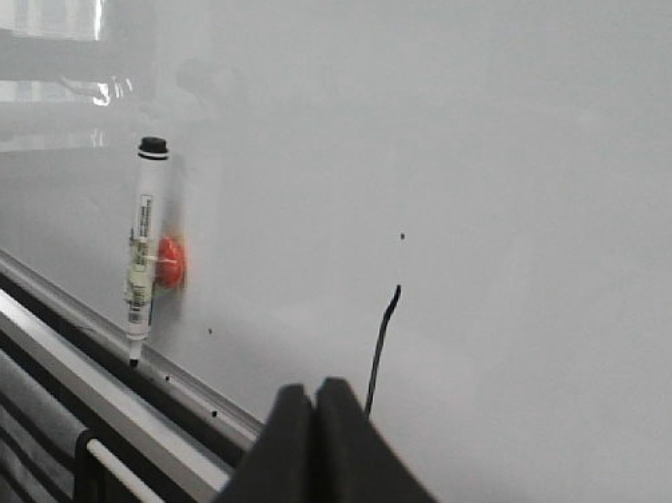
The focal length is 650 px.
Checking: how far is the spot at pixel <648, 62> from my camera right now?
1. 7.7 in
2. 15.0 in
1.
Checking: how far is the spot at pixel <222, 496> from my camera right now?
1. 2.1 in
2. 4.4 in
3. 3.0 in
3.
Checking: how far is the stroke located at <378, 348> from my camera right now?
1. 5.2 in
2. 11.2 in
2.
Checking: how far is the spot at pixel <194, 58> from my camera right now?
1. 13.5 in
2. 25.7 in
1.
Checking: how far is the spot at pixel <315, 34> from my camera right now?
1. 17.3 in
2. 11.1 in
2.
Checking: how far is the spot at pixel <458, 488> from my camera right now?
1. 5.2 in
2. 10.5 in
2.
